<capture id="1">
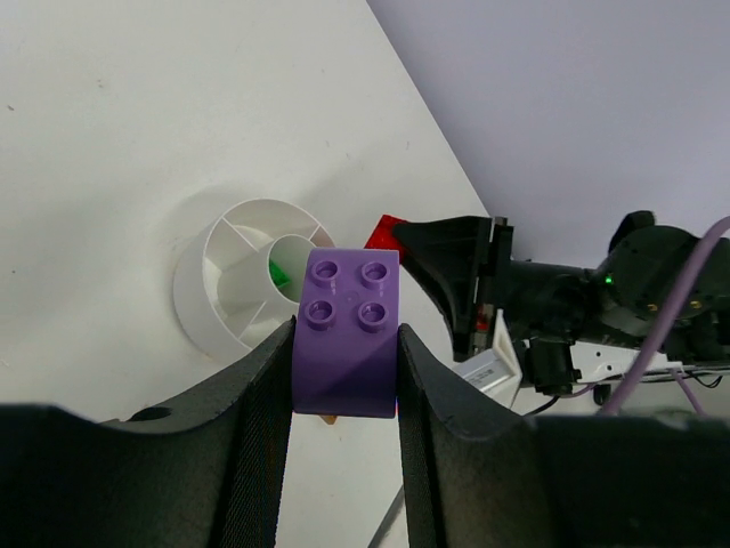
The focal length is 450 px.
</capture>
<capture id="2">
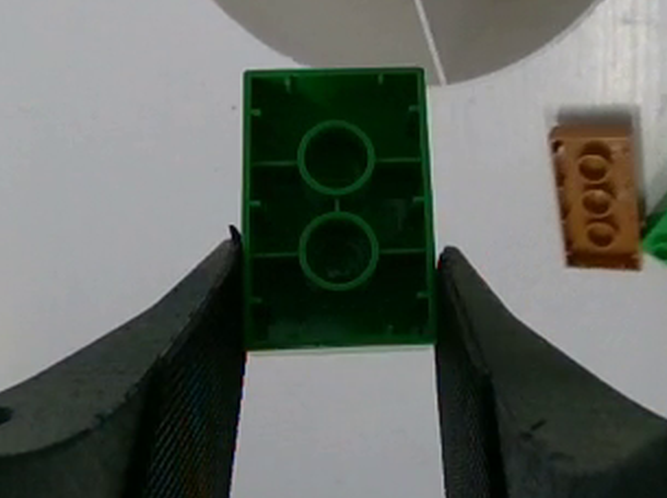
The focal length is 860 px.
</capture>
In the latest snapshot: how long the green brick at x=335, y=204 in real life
About 4.8cm.
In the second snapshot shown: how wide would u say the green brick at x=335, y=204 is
Somewhere near 3.2cm.
